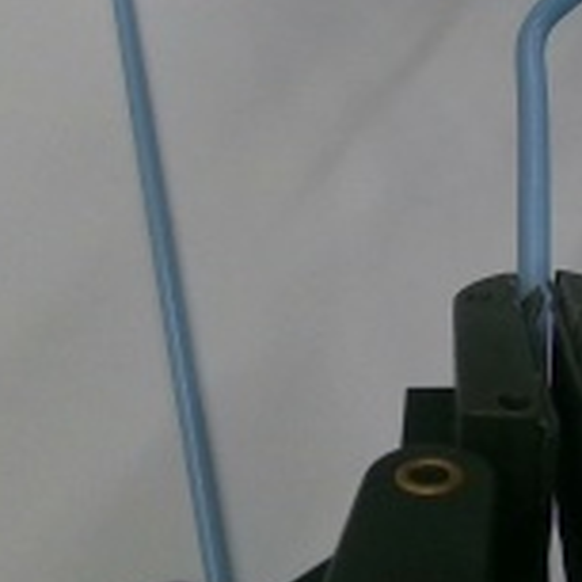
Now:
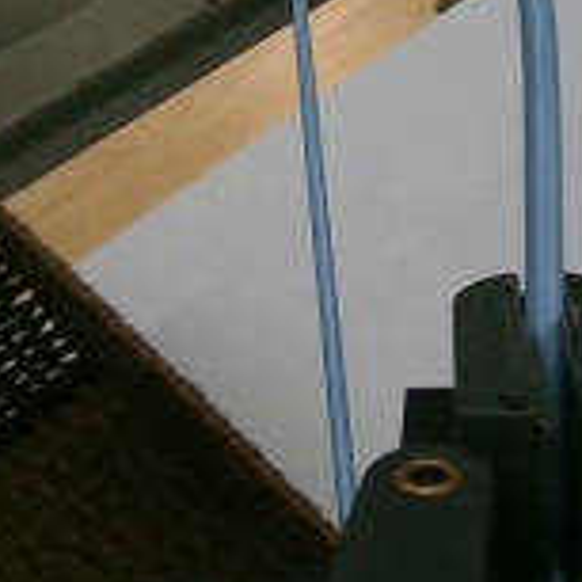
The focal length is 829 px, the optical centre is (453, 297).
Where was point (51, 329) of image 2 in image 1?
out of view
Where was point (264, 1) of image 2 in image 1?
out of view
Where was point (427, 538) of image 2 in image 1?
on the gripper
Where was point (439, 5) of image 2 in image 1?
out of view
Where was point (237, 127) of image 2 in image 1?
out of view
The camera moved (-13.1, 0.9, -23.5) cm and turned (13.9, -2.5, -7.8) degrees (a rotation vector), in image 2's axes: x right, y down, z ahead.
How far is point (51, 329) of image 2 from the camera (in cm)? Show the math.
In image 1: out of view, so can't triangulate
Depth ~ 36.6 cm
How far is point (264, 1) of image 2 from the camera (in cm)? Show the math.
In image 1: out of view, so can't triangulate
Depth ~ 163.8 cm
